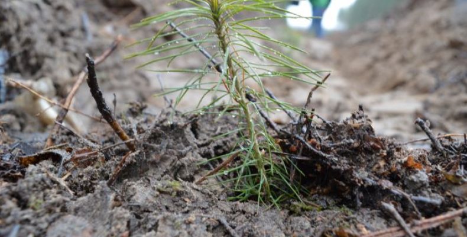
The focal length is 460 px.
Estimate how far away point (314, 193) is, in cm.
28.8
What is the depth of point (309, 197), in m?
0.288
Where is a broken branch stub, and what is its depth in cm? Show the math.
Location: (103, 103)
Opposite edges: (86, 55), (130, 150)
Size in pixels = √((130 - 86)² + (150 - 55)²) = 105 px
Real size ≈ 6.2 cm
Depth = focal length × real size / size in pixels = 460 × 6.2 / 105 = 27.2 cm
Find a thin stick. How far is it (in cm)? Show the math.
Location: (75, 90)
Opposite edges: (45, 147), (119, 35)
Size in pixels = √((119 - 45)² + (147 - 35)²) = 134 px
Real size ≈ 10.8 cm
Depth = focal length × real size / size in pixels = 460 × 10.8 / 134 = 37.1 cm
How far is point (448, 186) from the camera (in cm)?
26.0
